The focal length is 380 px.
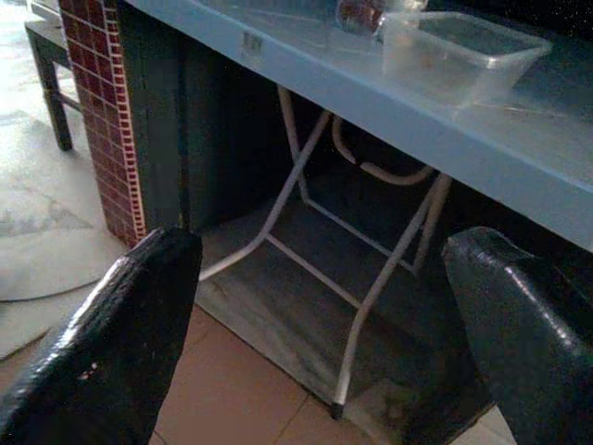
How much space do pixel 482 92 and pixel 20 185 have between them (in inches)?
49.84

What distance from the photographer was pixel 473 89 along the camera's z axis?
1.079 ft

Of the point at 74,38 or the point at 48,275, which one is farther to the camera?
the point at 48,275

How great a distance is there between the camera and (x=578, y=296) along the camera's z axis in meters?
0.066

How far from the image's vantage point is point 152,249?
0.258 ft

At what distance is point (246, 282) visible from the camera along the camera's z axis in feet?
3.288

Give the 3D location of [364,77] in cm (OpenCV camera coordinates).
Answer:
(6.2, -13.0, 35.0)

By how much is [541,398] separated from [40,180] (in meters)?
1.387

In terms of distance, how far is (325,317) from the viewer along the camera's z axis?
0.958 meters

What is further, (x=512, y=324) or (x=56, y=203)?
(x=56, y=203)

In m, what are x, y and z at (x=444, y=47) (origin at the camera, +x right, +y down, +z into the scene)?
(0.124, -0.144, 0.322)

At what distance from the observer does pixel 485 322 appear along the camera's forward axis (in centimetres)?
8.2

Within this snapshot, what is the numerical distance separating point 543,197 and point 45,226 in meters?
1.142

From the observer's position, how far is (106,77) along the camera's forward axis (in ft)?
2.369

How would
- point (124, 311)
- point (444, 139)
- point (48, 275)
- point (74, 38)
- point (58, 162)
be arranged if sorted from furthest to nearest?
point (58, 162)
point (48, 275)
point (74, 38)
point (444, 139)
point (124, 311)

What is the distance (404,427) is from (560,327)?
34.80 inches

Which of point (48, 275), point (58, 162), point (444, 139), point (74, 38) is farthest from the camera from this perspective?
point (58, 162)

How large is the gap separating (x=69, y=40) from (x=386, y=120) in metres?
0.701

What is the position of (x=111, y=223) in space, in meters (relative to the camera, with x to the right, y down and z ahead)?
(-0.498, 0.016, 1.018)

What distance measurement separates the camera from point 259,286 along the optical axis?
99.8 centimetres

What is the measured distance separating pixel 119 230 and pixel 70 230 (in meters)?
0.151

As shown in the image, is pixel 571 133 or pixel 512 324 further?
pixel 571 133

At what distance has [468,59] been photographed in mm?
315
